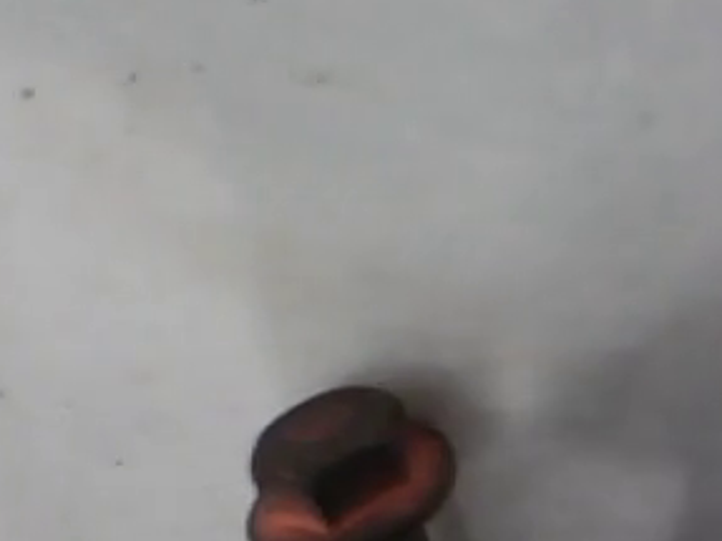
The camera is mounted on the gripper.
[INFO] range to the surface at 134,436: 13.7cm.
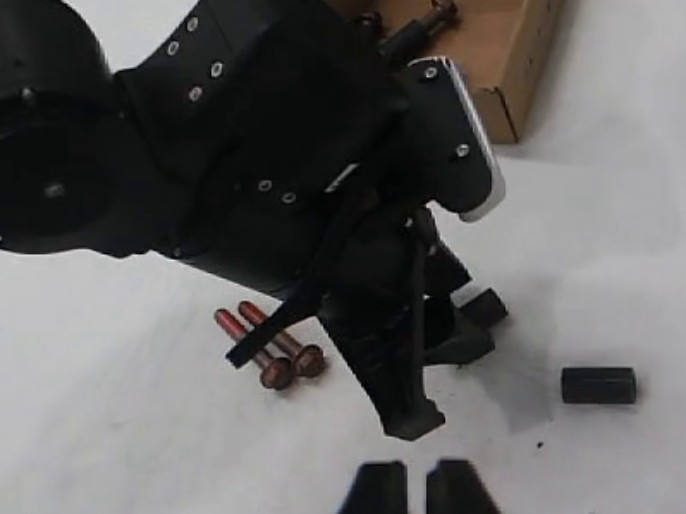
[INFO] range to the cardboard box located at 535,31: 50.3cm.
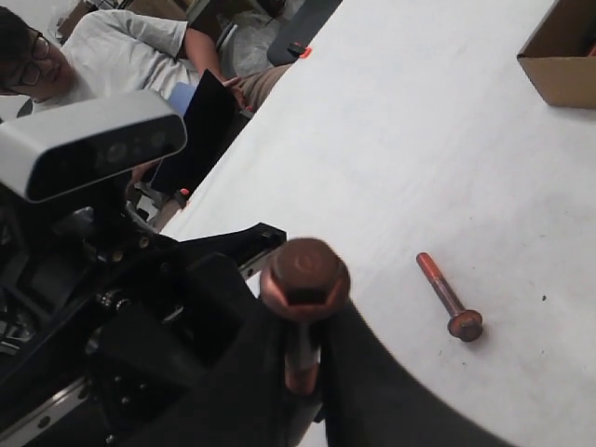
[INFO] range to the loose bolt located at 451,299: 27.6cm.
